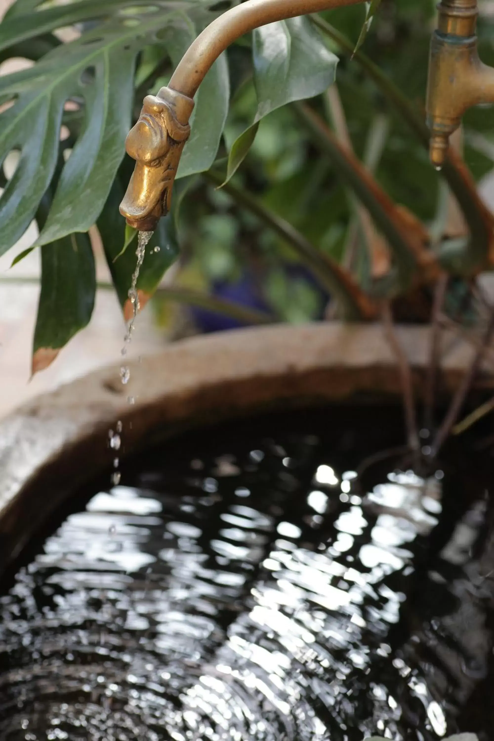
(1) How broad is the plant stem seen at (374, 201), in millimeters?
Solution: 18 mm
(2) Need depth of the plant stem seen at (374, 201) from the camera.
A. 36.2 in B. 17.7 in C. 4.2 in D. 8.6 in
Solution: A
